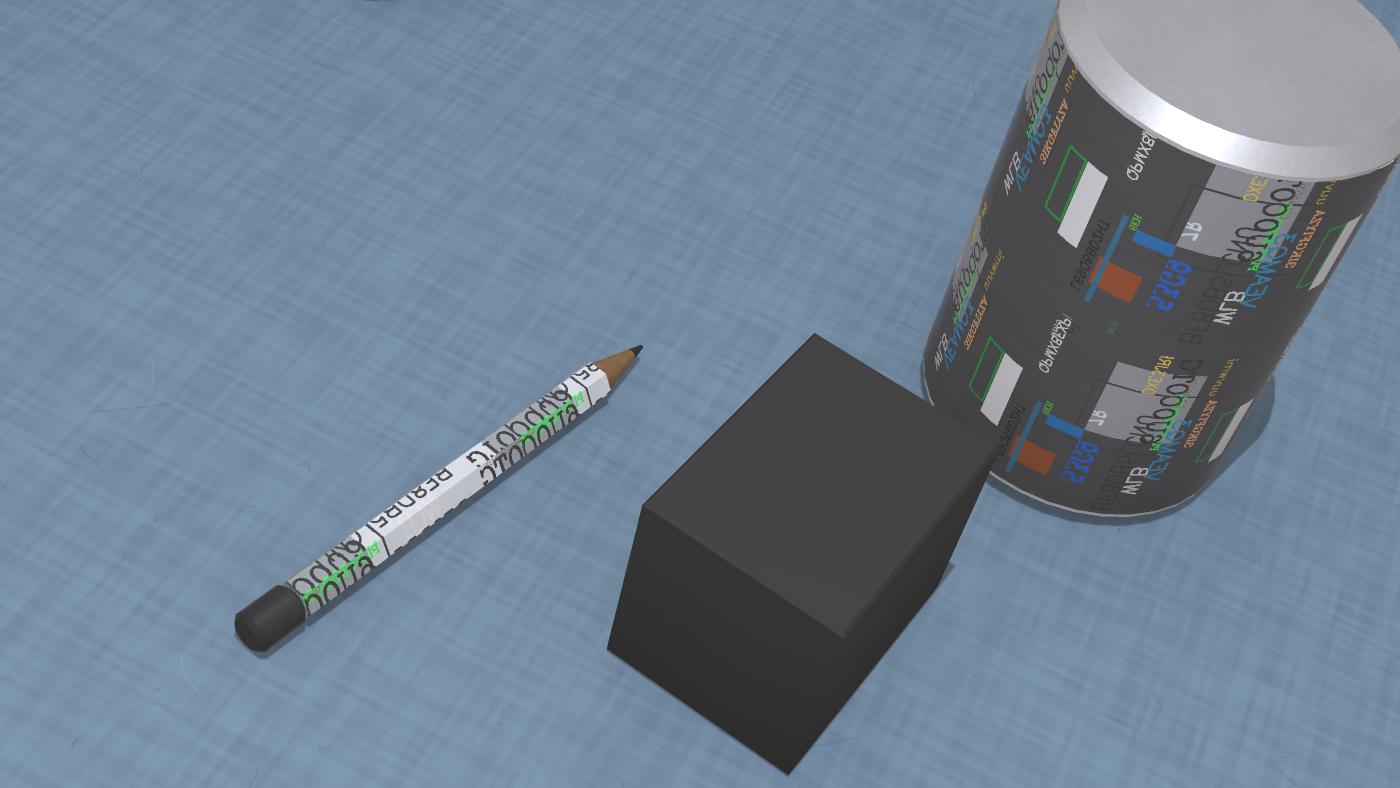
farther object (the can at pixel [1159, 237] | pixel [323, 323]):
pixel [323, 323]
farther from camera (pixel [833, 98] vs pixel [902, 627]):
pixel [833, 98]
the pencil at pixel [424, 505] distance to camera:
38 centimeters
